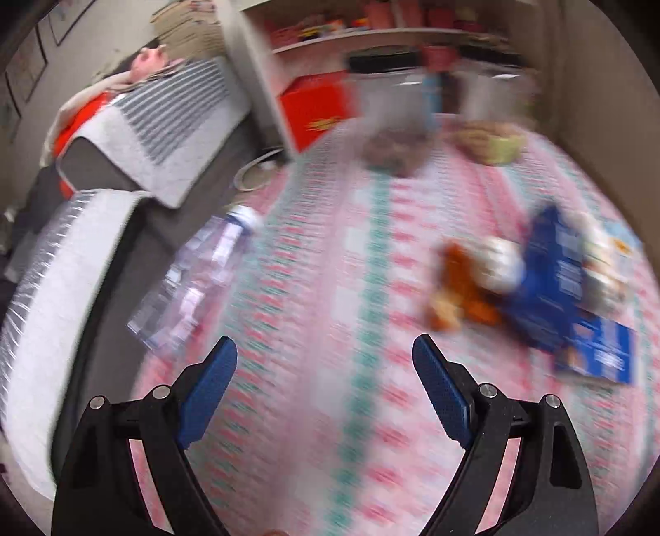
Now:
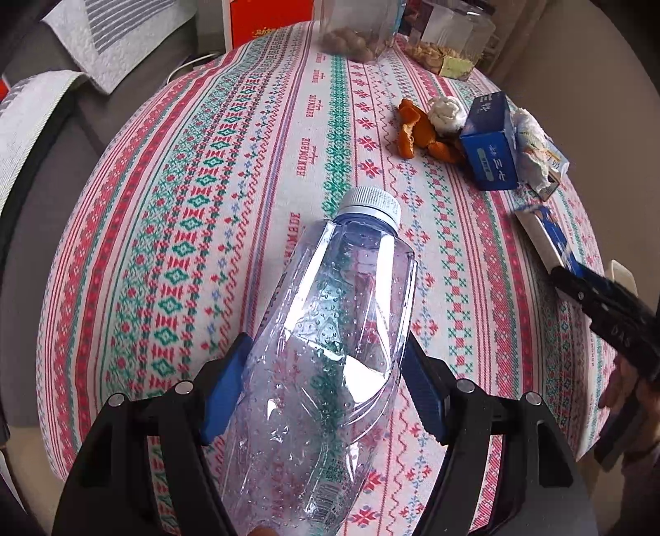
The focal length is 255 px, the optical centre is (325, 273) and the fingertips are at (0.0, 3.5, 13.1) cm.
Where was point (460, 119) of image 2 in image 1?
[504, 274]
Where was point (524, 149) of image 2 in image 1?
[585, 264]
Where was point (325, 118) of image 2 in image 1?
[360, 288]
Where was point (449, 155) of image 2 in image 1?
[493, 319]
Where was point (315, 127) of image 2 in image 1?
[350, 304]
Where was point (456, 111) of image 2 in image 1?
[500, 264]
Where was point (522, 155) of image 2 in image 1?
[584, 272]
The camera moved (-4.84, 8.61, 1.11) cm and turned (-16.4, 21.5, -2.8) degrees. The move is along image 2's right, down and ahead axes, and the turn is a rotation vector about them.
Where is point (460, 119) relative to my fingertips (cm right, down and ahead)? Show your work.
In image 1: (504, 274)
Lens distortion: too large to triangulate
Estimated depth ≈ 15.8 cm
Right of the camera ≈ 11.1 cm
Down from the camera ≈ -12.6 cm
Offset = (right, down, depth) - fingertips = (11.1, -12.6, 15.8) - (0.0, 3.5, 13.1) = (11.1, -16.1, 2.7) cm
Would the fingertips close on that exact spot? no
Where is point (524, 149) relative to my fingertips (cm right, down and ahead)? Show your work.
In image 1: (585, 264)
Lens distortion: noticeable, but triangulation still works here
With the camera's turn undone = (585, 264) rotated by (16.4, -21.5, 2.8) degrees = (446, 207)
Disparity in x = 446 - 524 = -78 px
Pixels from centre = 446 - 325 = 121 px
Depth = (focal length * move right - pixels from centre * move ahead) / disparity = (255 * (-4.84) - 121 * 1.11) / (-78) = (-1234.2 - 134.31) / (-78) = -1368.51 / (-78) = 17.5 cm
Right of the camera ≈ 20.2 cm
Down from the camera ≈ -12.5 cm
Offset = (right, down, depth) - fingertips = (20.2, -12.5, 17.5) - (0.0, 3.5, 13.1) = (20.2, -16.0, 4.4) cm
Would the fingertips close on that exact spot? no
